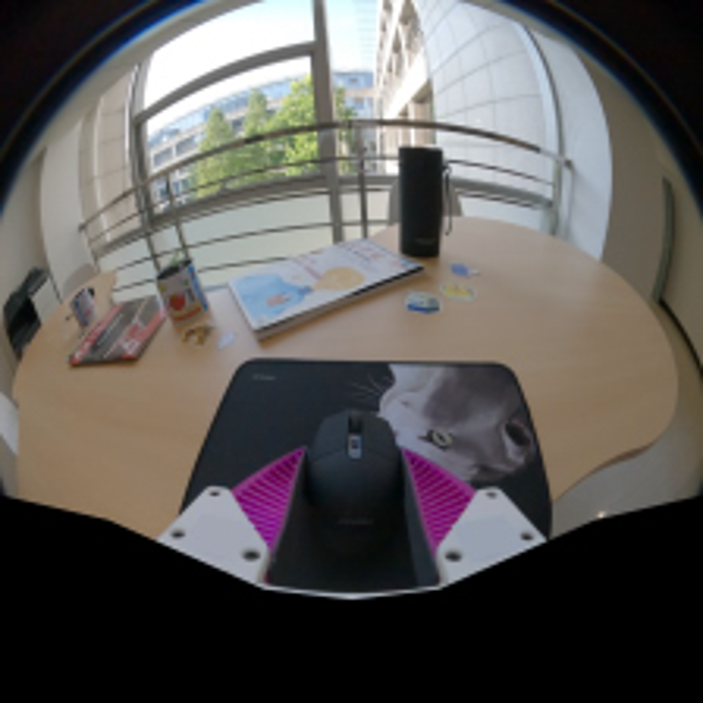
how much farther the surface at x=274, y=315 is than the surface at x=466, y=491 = 9.7 inches.
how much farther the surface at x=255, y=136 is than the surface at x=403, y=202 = 28.3 inches.
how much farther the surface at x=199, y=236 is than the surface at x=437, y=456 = 55.5 inches.
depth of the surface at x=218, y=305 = 15.8 inches.
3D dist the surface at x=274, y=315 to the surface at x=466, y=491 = 12.1 inches.
